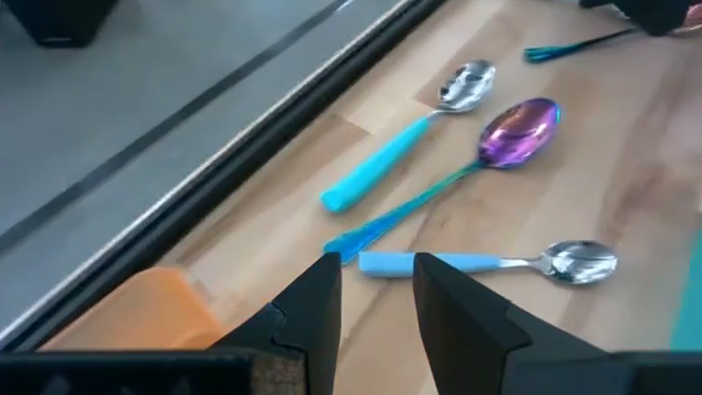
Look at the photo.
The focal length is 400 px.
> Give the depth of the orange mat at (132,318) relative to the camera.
19.0 centimetres
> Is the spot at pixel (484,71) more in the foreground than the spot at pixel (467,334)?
no
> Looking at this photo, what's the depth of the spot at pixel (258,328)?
6.4 centimetres
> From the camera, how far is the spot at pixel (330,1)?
195.9 centimetres
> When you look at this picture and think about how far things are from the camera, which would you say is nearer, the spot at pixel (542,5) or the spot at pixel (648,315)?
the spot at pixel (648,315)
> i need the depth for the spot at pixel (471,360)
6.9 centimetres
